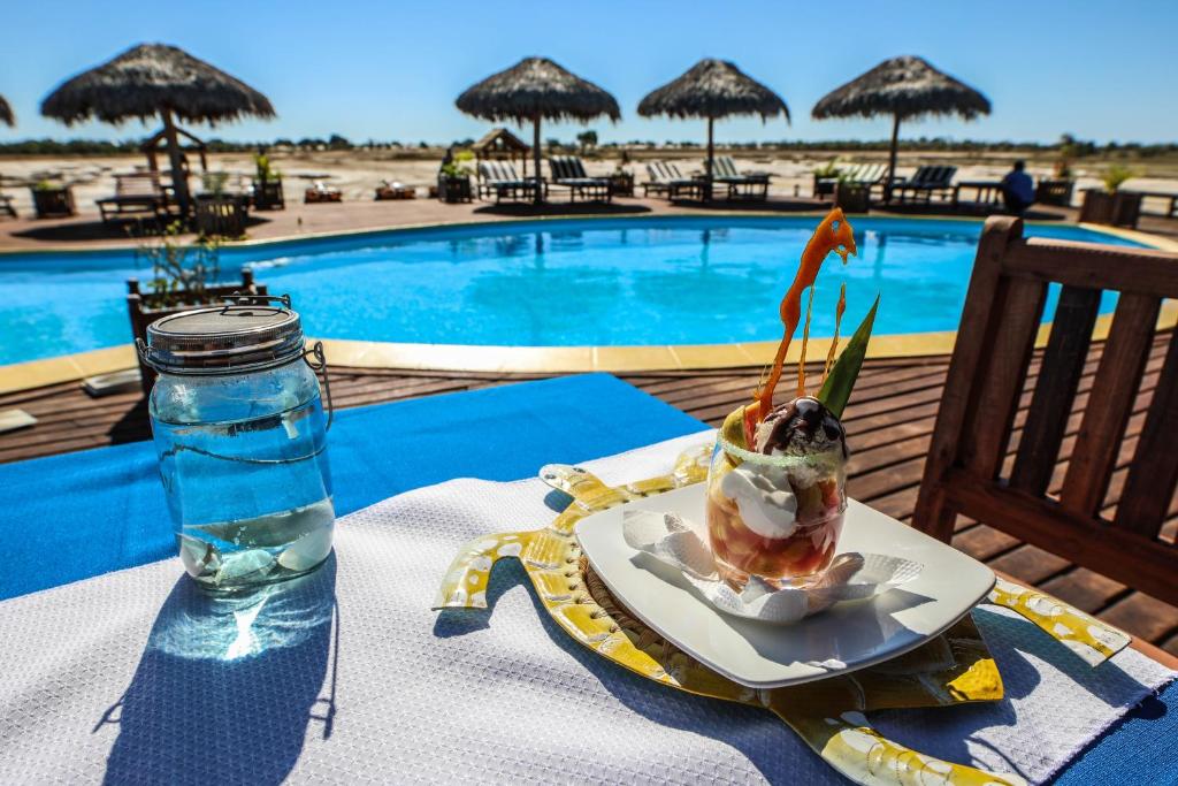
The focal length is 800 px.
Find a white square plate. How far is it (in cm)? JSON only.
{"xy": [805, 635], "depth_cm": 41.4}
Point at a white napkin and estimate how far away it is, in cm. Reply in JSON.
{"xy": [758, 593], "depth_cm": 41.6}
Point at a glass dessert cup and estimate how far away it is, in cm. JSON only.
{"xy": [774, 512], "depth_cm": 40.7}
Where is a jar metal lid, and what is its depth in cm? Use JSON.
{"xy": [226, 337], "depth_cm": 44.6}
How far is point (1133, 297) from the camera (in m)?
0.611
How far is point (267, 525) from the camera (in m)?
0.518
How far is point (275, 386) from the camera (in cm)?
50.2
